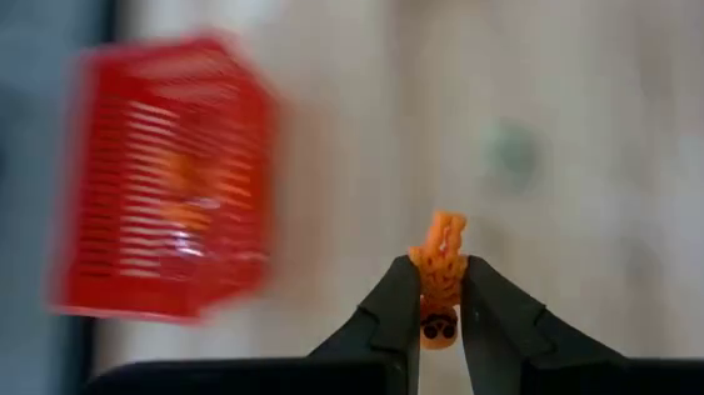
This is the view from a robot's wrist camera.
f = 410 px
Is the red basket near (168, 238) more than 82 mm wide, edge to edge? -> yep
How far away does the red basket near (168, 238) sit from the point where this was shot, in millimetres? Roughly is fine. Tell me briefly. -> About 269 mm.
